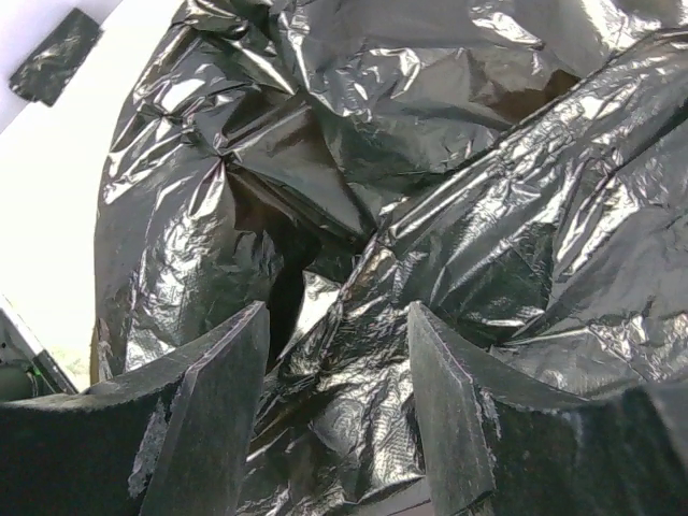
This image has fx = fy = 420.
- point <173, 426> depth (from camera): 6.9 cm
- estimated depth of point <527, 462>: 5.1 cm
- sensor-to-point <69, 310> distance: 47.6 cm
- camera range to point <353, 212>: 15.4 cm
- point <290, 39> observed depth: 13.6 cm
